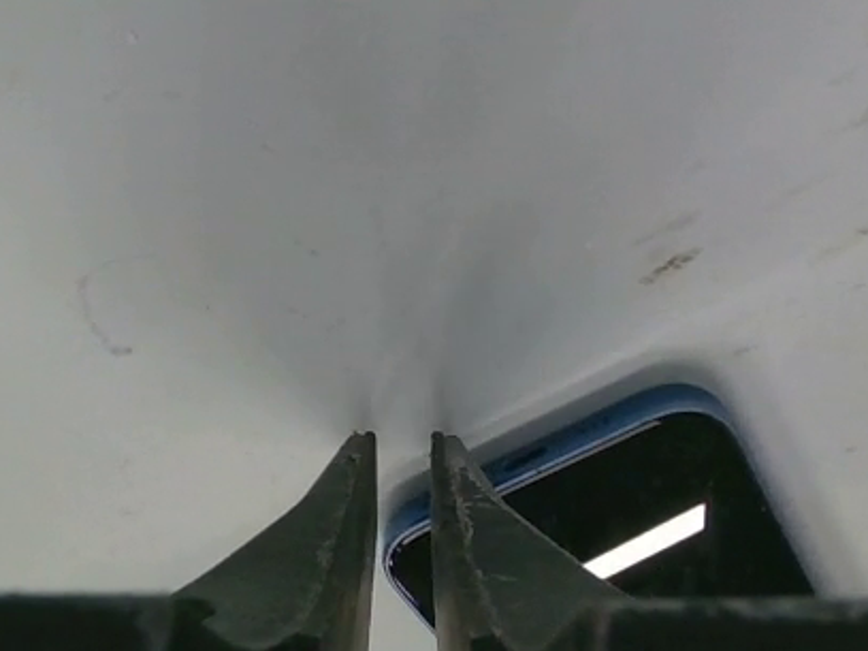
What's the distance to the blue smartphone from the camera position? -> about 15.6cm
